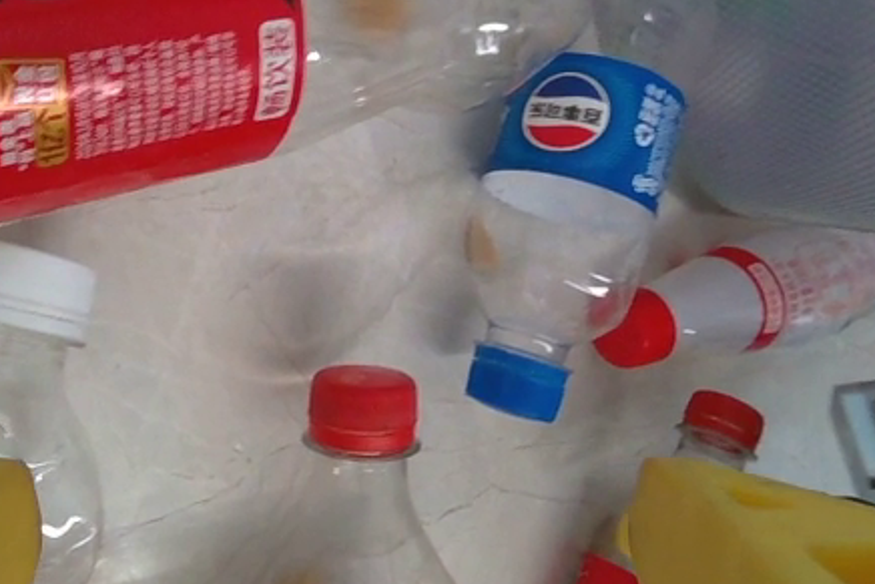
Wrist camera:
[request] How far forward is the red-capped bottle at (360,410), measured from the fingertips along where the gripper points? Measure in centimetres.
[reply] In the pointing direction, the distance still to close between the jaws and the red-capped bottle at (360,410) is 9.3 centimetres.
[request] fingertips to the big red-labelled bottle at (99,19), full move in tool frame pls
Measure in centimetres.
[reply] The hand-frame displacement from the fingertips to the big red-labelled bottle at (99,19) is 3.8 centimetres to the left, 4.3 centimetres up and 6.2 centimetres forward.
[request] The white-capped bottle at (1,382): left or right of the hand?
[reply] Aligning the TCP with the white-capped bottle at (1,382) requires a shift to the left.
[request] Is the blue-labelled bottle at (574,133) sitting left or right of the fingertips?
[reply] To reach the blue-labelled bottle at (574,133), the hand has to go right.
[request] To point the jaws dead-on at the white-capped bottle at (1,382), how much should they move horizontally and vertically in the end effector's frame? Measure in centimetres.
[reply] To center the white-capped bottle at (1,382) on the tool axis, the gripper moves 8.0 centimetres to the left and 5.0 centimetres down.
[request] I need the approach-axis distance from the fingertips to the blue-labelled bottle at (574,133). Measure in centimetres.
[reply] Projected onto the approach axis, the distance from the fingertips to the blue-labelled bottle at (574,133) comes to 15.5 centimetres.
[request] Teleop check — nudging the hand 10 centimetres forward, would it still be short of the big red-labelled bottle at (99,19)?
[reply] No.
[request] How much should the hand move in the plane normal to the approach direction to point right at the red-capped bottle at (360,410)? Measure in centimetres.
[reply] The alignment correction needed for the red-capped bottle at (360,410) in the gripper frame is 0.8 centimetres to the right and 6.6 centimetres down.
